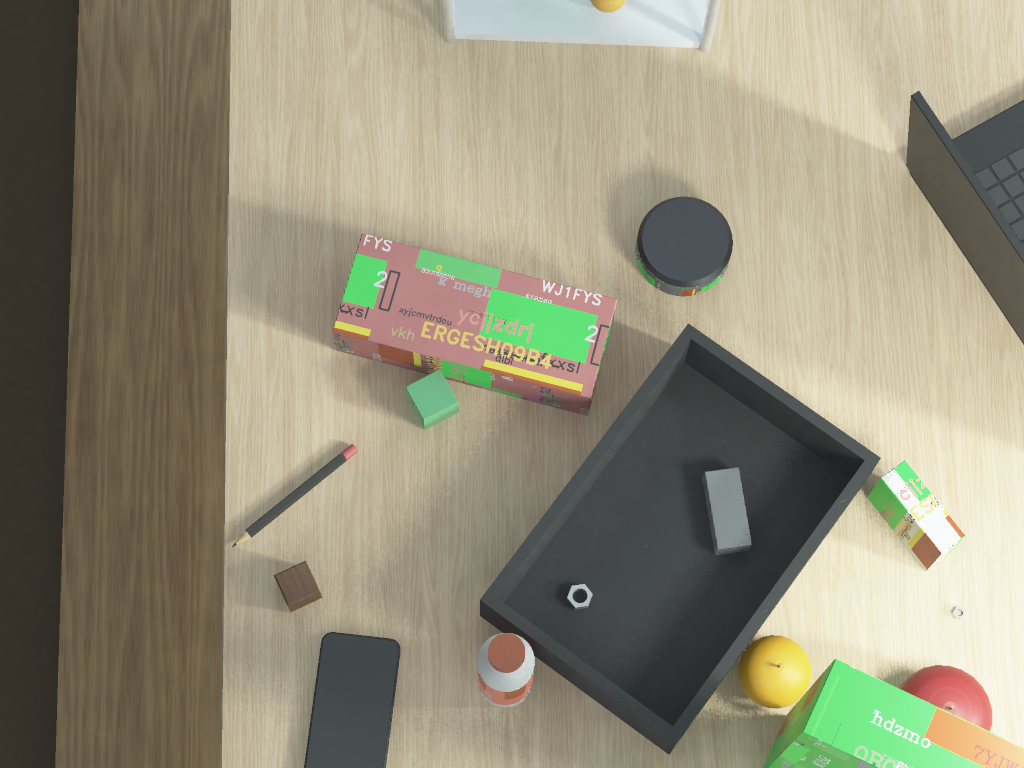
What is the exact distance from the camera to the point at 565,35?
2.184 metres

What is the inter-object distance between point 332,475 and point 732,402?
35.8cm

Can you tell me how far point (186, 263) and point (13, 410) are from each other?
425 mm

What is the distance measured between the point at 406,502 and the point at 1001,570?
1.707ft

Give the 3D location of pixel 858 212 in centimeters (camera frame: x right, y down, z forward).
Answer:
(31.4, -15.5, 215.3)

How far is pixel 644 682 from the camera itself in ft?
6.663

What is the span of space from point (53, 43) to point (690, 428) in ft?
3.357

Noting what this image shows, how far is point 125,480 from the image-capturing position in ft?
9.002

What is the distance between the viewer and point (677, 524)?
206.9 cm

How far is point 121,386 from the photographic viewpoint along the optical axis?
2.775 meters

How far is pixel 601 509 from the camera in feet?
6.798

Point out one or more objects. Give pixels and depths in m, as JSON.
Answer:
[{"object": "bottle", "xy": [505, 669], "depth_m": 1.887}, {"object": "cube", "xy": [298, 586], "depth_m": 2.023}]

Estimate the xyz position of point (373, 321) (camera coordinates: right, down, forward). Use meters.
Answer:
(-0.120, -0.054, 2.057)

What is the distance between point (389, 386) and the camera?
2104mm

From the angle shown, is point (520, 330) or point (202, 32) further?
point (202, 32)

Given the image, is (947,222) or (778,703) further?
(947,222)

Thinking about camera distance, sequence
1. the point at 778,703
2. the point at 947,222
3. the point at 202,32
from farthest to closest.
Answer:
1. the point at 202,32
2. the point at 947,222
3. the point at 778,703

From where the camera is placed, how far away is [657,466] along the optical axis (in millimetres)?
2083
